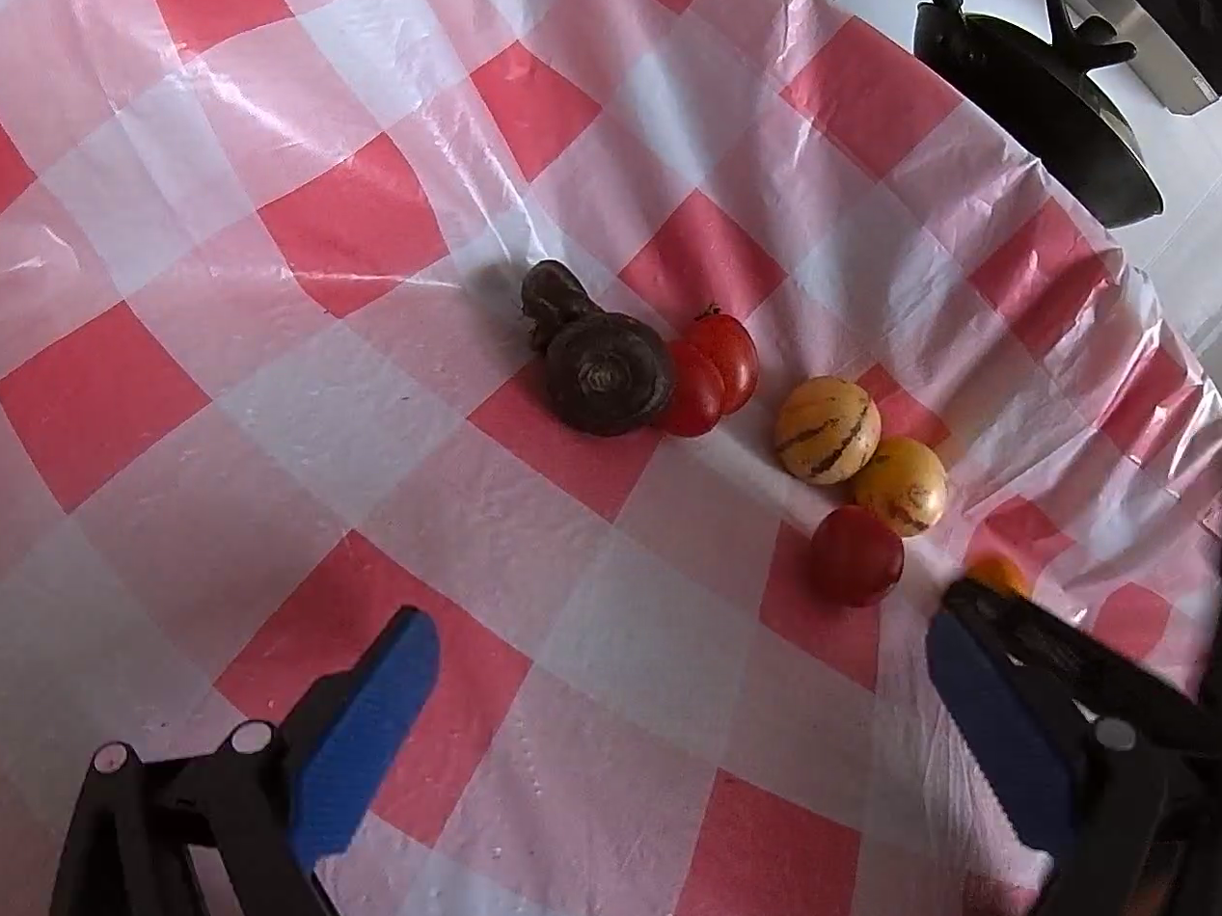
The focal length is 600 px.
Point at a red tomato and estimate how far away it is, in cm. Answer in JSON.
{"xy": [856, 556], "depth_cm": 20.4}
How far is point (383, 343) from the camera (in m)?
0.17
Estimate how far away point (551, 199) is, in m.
0.23
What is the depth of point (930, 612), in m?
0.25
